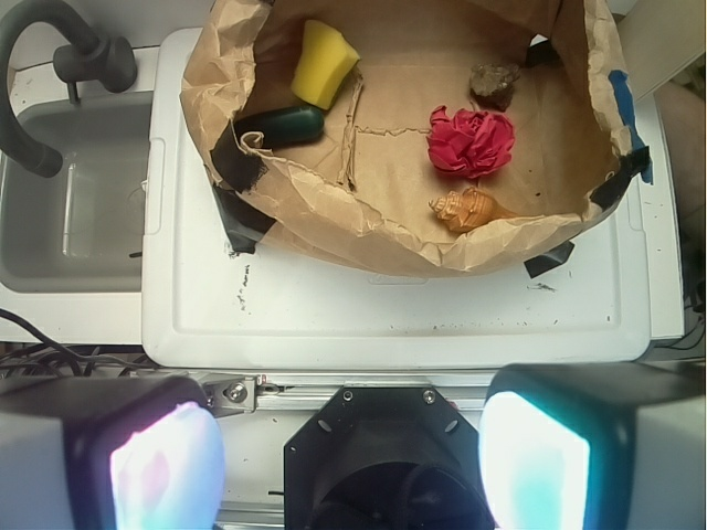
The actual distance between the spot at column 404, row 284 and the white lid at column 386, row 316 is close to 30 mm.
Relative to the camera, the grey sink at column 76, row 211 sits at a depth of 348 mm.
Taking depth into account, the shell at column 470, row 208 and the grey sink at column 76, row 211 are 365 mm apart.
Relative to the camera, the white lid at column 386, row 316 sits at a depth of 293 mm.
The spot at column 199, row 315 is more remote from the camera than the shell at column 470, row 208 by 41 mm.
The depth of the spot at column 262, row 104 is 303 mm.
